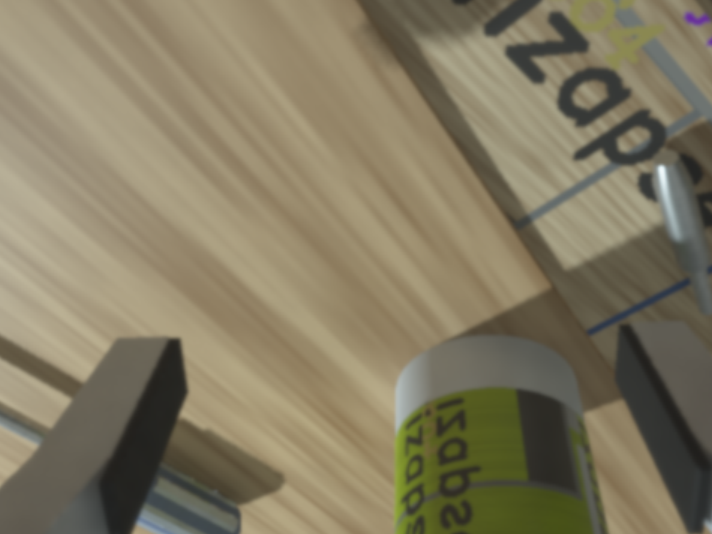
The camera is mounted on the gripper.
Should the end effector go left or right so it's aligned with the plug?
I'd say right.

In gripper terms, how much left/right and up/down until the tool tip points at the screwdriver, in cm?
Roughly 6.4 centimetres left and 8.4 centimetres down.

How far away does the plug sit from the point where this was shot, in cm?
Looks like 15.3 centimetres.

After a 10 centimetres push forward along its pointing axis, is the end effector still shy of the screwdriver? True or false?
false

from the fingertips, is the surface at (203, 476) under 6.9 centimetres away
True or false?
false

how far is the hand from the surface at (502, 48) at the finger tips
[cm]
Around 5.9 centimetres to the surface at (502, 48).

